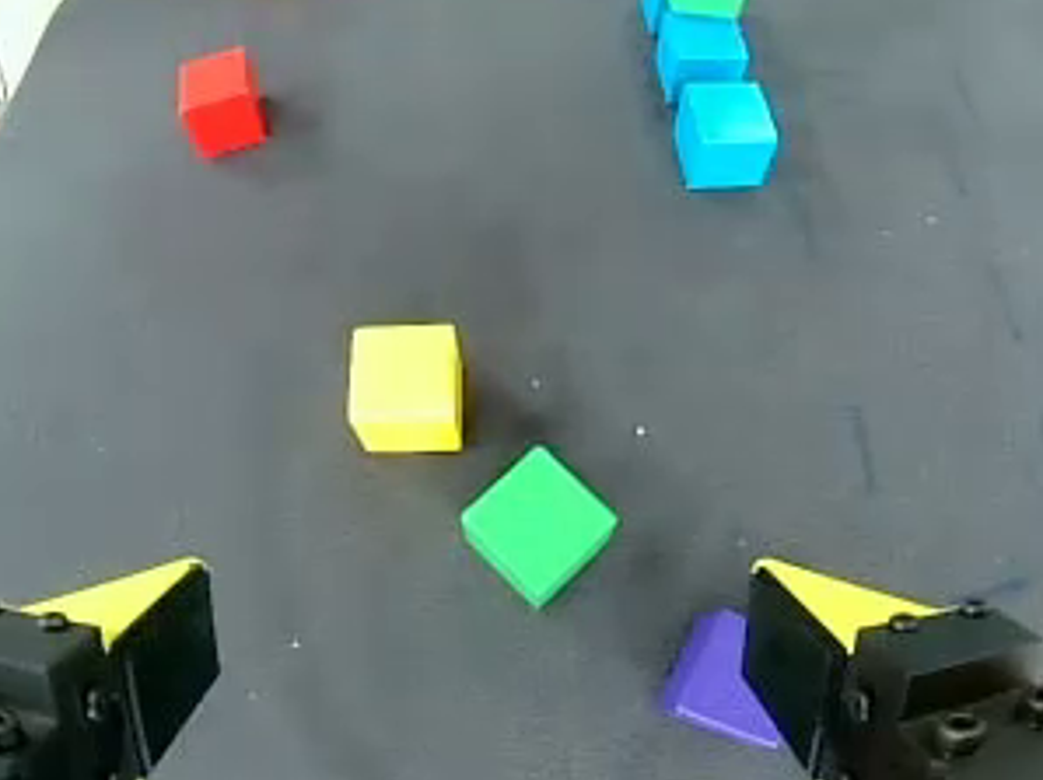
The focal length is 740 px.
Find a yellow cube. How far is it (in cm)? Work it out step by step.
Location: (400, 365)
Endpoints: (351, 390), (460, 390)
Size in pixels = 460 − 351 = 109 px
Physical size ≈ 3.1 cm
Depth = focal length × physical size ÷ size in pixels = 740 × 3.1 ÷ 109 = 21.0 cm
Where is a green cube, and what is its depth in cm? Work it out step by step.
Location: (540, 529)
Endpoints: (497, 483), (584, 569)
Size in pixels = √((584 − 497)² + (569 − 483)²) = 122 px
Physical size ≈ 3.2 cm
Depth = focal length × physical size ÷ size in pixels = 740 × 3.2 ÷ 122 = 19.4 cm
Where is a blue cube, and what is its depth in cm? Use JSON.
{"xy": [729, 131], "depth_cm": 25.2}
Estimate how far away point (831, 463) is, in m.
0.221
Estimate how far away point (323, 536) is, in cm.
21.7
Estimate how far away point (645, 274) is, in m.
0.258
